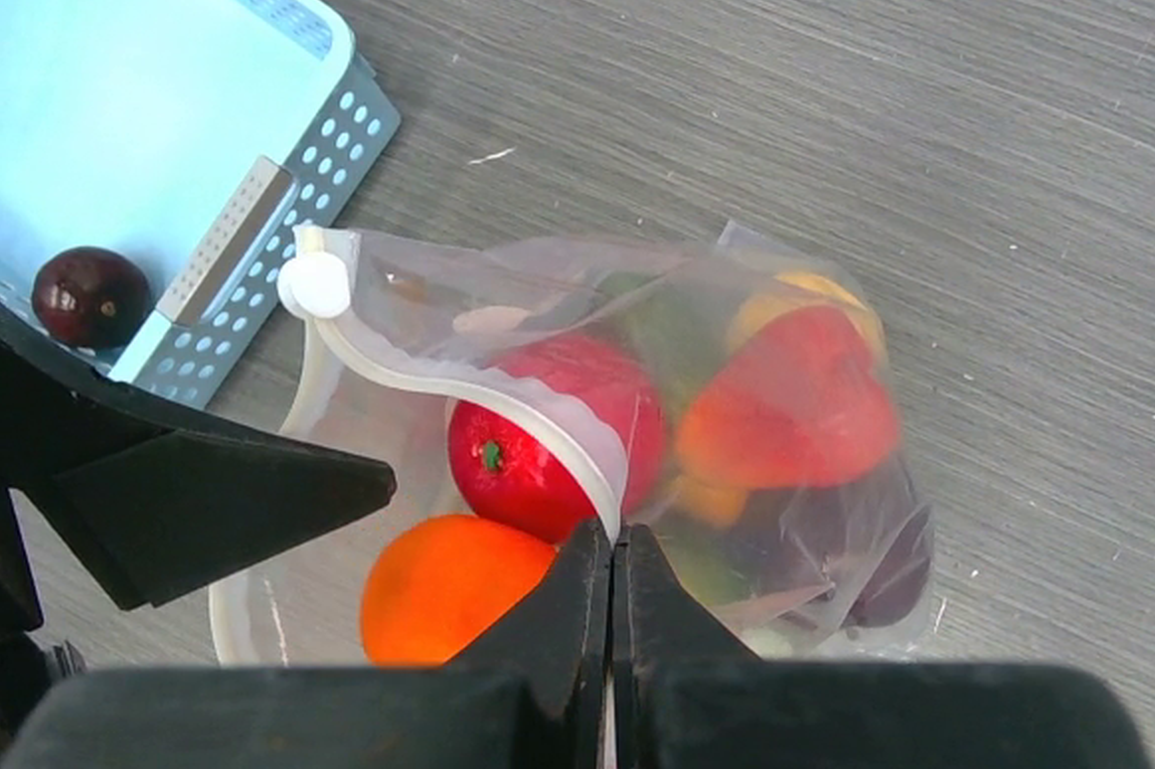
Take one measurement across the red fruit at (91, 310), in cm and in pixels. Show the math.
True span ≈ 4.8 cm
Endpoints: (88, 345), (97, 248)
Apparent span = √((97 − 88)² + (345 − 248)²) = 97 px
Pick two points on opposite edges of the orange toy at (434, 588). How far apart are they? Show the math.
True span ≈ 6.2 cm
Endpoints: (364, 648), (508, 526)
Apparent span = √((508 − 364)² + (648 − 526)²) = 189 px
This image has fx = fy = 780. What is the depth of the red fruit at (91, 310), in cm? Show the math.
Distance = focal length × true span / apparent span = 780 × 4.8 / 97 = 38.6 cm
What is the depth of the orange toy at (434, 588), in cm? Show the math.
Distance = focal length × true span / apparent span = 780 × 6.2 / 189 = 25.6 cm
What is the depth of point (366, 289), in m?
0.19
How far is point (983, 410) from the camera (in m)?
0.36
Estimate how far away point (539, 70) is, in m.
0.39
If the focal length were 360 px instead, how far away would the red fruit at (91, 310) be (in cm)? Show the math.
Distance = focal length × true span / apparent span = 360 × 4.8 / 97 = 17.8 cm
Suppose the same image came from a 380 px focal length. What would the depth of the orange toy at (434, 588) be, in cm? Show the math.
Distance = focal length × true span / apparent span = 380 × 6.2 / 189 = 12.5 cm
